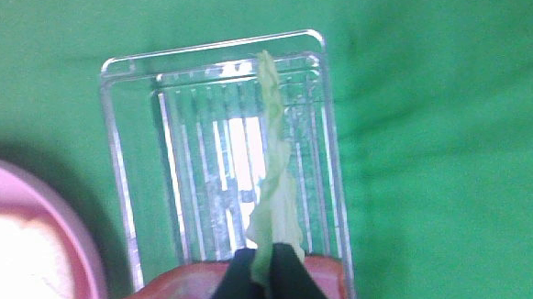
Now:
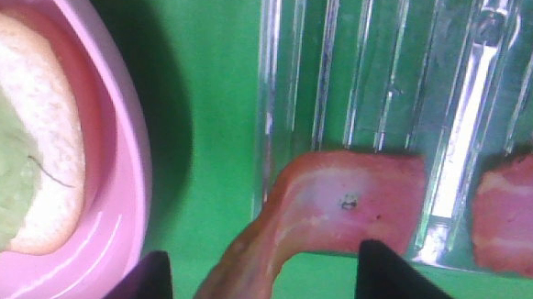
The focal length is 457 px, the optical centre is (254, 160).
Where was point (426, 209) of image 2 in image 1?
hidden
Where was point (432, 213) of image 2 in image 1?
hidden
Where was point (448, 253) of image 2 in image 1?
out of view
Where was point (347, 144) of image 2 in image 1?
[203, 259]
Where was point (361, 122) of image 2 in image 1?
[207, 246]
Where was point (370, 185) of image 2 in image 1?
[217, 280]
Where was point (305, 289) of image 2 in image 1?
out of view
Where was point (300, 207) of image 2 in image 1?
[182, 296]
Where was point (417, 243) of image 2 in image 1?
out of view
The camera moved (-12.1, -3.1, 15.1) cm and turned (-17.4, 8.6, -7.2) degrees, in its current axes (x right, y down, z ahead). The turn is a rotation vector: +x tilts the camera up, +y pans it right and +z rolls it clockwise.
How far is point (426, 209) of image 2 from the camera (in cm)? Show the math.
Match in image 1: hidden, so can't triangulate
Depth ≈ 17.3 cm
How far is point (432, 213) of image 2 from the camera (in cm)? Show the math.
Match in image 1: hidden, so can't triangulate
Depth ≈ 17.3 cm
